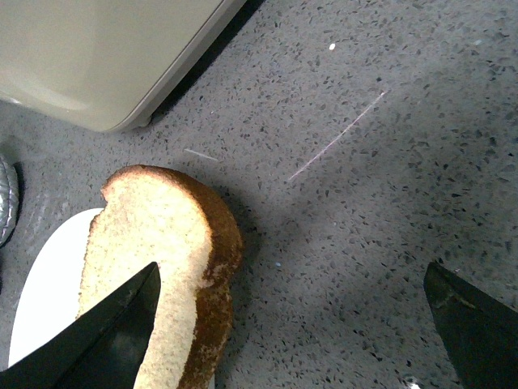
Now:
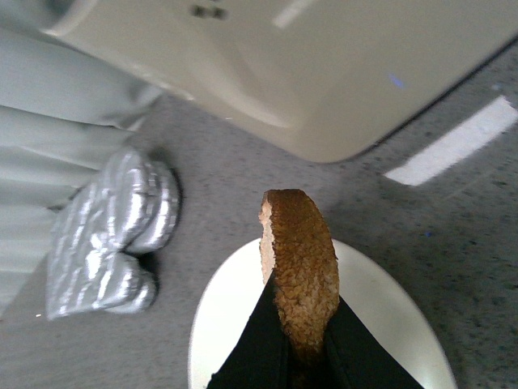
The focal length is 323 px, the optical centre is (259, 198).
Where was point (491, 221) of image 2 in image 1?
[241, 171]
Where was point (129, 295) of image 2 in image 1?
out of view
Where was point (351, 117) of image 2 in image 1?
[89, 76]
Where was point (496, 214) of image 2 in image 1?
[244, 164]
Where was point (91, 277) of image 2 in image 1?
out of view
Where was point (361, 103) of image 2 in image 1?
[89, 59]
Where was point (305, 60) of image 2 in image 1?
out of view
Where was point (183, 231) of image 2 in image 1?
[23, 223]
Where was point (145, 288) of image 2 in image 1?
out of view
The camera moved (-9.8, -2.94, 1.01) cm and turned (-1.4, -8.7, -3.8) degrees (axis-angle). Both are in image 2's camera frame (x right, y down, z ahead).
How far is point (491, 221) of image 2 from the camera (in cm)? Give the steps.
Match in image 1: (241, 171)
Lens distortion: small
Corrected for the turn = (241, 171) rotated by (1.4, 8.7, 3.8) degrees = (292, 163)
Disparity in x = 292 - 491 = -199 px
Pixels from centre = 292 - 259 = 33 px
Depth = (focal length * move right - pixels from centre * move ahead) / disparity = (323 * (-9.8) - 33 * 1.01) / (-199) = (-3165.4 - 33.33) / (-199) = -3198.73 / (-199) = 16.1 cm
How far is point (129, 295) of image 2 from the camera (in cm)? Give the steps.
Match in image 1: out of view, so can't triangulate
Depth by eye: about 30.7 cm
